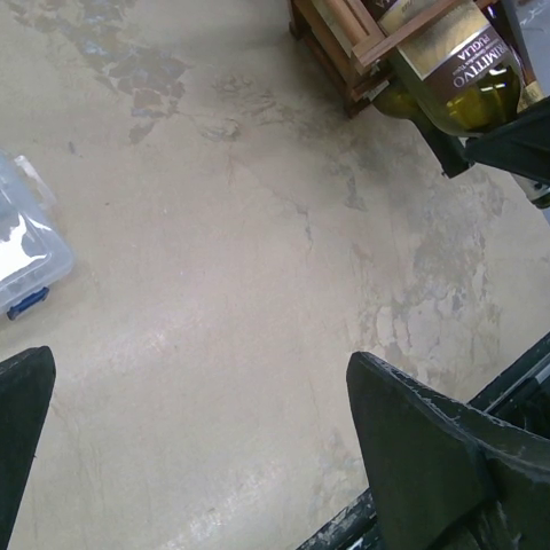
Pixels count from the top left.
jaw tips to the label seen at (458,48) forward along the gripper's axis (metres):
0.298
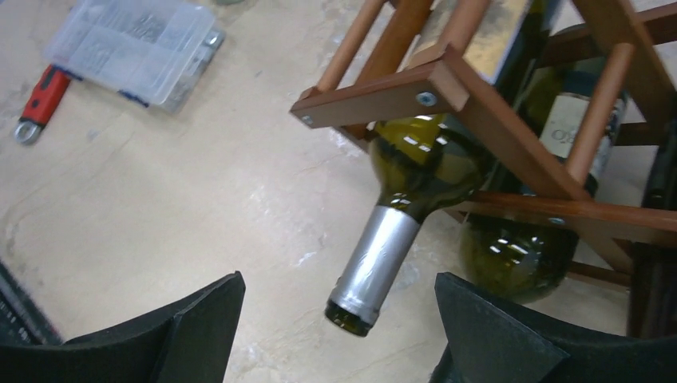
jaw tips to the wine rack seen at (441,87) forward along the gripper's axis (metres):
0.035
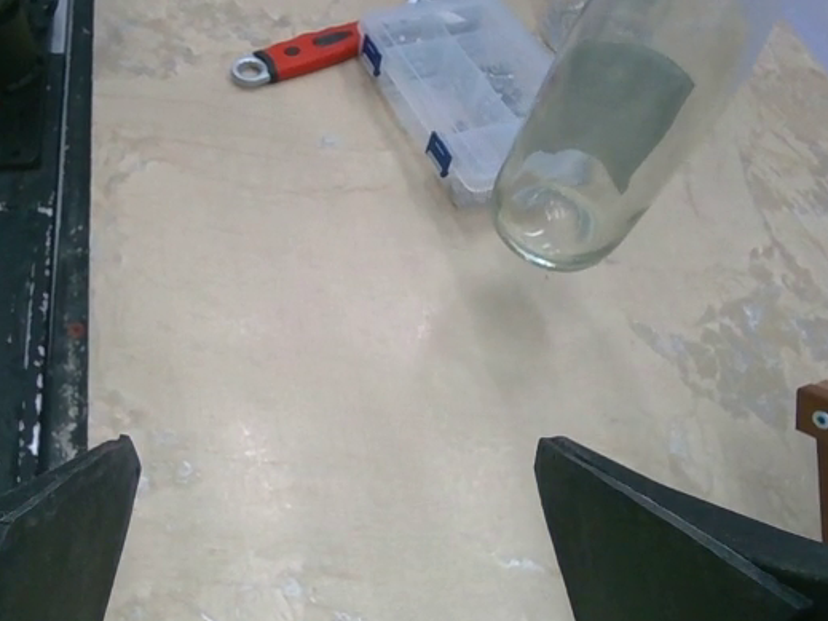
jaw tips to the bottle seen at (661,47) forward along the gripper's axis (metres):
0.207
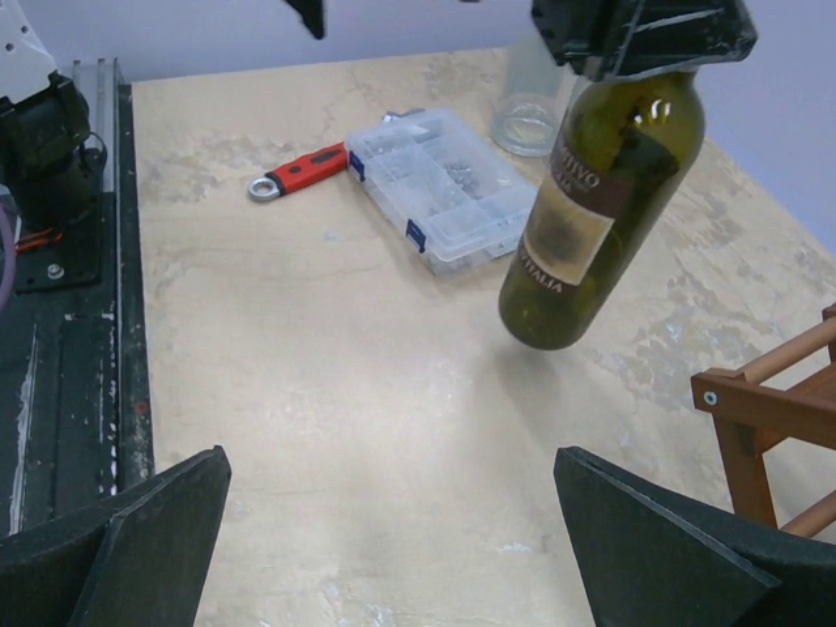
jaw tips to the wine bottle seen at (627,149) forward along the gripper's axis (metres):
0.193
